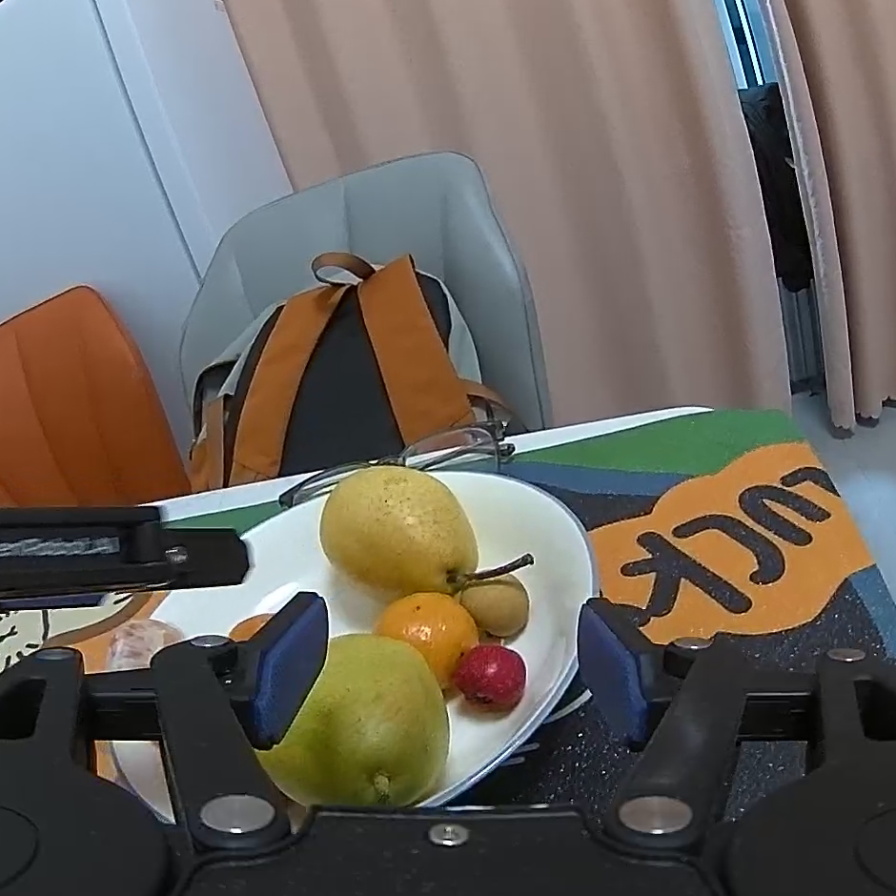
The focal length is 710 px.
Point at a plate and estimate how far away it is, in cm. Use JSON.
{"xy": [553, 535], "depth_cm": 27.9}
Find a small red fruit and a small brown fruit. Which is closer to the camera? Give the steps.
Small red fruit: pixel (491, 675), depth ≈ 23.3 cm
Small brown fruit: pixel (498, 601), depth ≈ 26.6 cm
Depths: 23.3 < 26.6
Closer: small red fruit
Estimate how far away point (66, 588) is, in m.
0.143
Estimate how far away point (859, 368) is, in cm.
143.9
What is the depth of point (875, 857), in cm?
4.5
